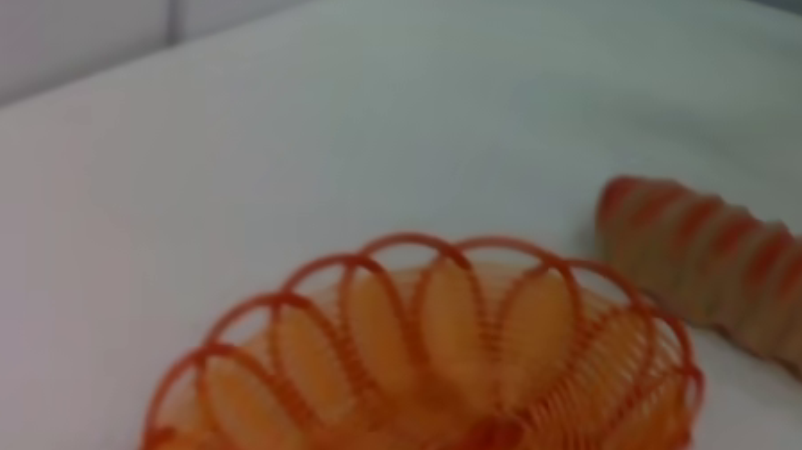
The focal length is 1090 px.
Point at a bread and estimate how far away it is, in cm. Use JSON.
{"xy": [788, 300], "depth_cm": 41.7}
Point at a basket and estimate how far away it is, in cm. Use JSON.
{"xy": [470, 368], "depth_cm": 36.6}
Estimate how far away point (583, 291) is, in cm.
37.9
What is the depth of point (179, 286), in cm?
40.6
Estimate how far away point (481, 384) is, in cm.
36.4
